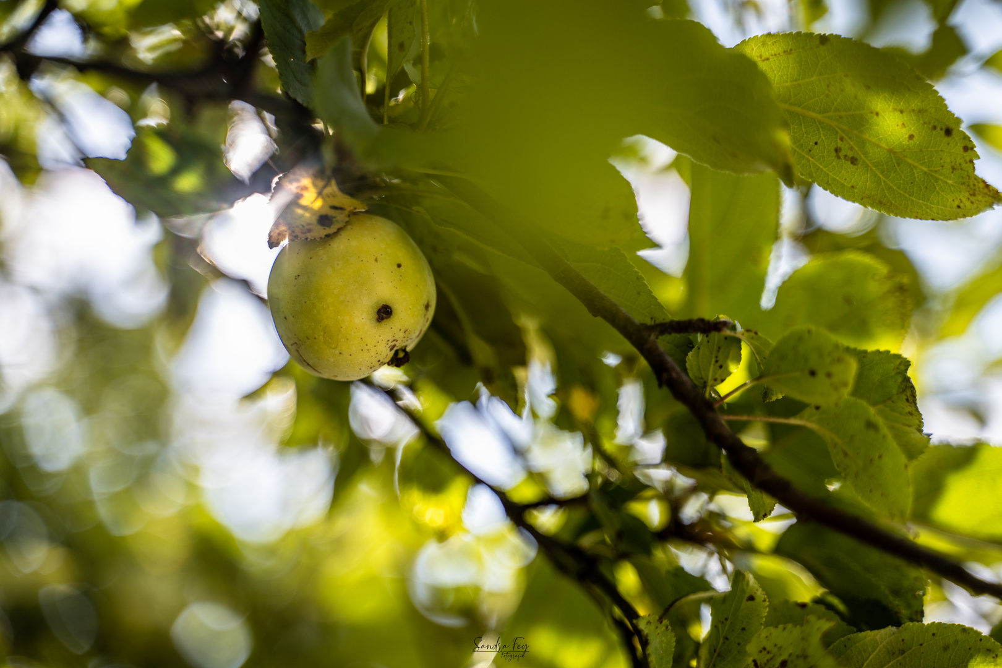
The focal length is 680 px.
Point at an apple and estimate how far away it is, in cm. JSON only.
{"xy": [352, 297], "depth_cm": 22.3}
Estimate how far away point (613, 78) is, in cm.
14.4
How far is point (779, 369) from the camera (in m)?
0.204
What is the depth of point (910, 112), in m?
0.212
